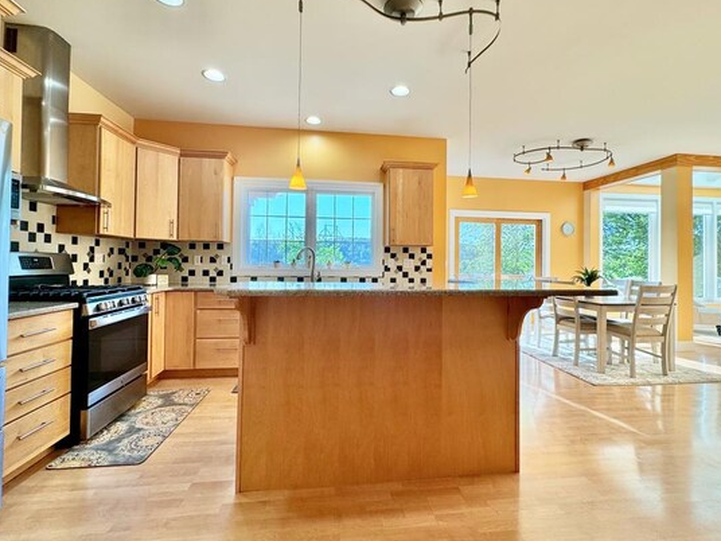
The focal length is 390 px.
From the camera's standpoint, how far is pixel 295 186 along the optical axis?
2.60 meters

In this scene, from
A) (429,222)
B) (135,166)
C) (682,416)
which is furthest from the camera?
(429,222)

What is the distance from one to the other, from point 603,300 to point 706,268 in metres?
5.13

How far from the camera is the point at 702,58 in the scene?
264 centimetres

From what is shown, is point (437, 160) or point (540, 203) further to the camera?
point (540, 203)

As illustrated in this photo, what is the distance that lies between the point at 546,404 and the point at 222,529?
2483 millimetres

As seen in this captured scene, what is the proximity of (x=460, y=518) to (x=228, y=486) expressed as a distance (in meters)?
1.12

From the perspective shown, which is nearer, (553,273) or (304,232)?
(304,232)

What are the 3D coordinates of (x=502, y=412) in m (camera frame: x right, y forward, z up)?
(0.75, 2.04, -0.75)

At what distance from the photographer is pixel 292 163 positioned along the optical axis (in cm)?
428

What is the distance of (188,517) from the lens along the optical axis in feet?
5.65

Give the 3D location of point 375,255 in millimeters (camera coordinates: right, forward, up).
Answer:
(181, 4337, 177)

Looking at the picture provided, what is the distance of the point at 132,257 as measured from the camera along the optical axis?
13.4ft

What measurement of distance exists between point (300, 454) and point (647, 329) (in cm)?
373

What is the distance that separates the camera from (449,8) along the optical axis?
2.19 metres

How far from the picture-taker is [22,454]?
1978 millimetres

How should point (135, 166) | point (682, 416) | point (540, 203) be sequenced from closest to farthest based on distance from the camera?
point (682, 416), point (135, 166), point (540, 203)

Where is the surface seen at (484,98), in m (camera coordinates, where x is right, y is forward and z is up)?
(1.13, 3.44, 1.56)

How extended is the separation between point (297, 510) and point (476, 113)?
363 cm

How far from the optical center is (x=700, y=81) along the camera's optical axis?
2984 millimetres

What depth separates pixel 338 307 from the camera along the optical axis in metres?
1.94

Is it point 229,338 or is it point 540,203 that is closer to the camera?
point 229,338

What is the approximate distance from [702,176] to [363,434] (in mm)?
7589
